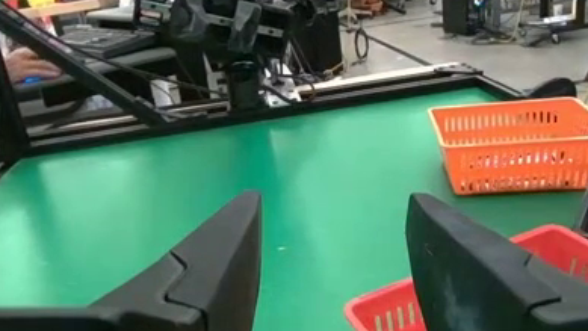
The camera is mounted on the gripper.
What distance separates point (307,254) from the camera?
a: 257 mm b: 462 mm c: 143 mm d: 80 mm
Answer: b: 462 mm
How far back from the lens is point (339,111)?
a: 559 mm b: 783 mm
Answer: b: 783 mm
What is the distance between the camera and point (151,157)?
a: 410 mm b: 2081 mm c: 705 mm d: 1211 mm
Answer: c: 705 mm
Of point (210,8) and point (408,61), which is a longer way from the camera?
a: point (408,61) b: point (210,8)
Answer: a: point (408,61)
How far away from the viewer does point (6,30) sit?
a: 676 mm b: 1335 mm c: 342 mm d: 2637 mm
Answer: a: 676 mm
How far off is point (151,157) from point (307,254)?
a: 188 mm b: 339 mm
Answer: b: 339 mm
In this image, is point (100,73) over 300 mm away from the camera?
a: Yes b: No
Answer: a: Yes
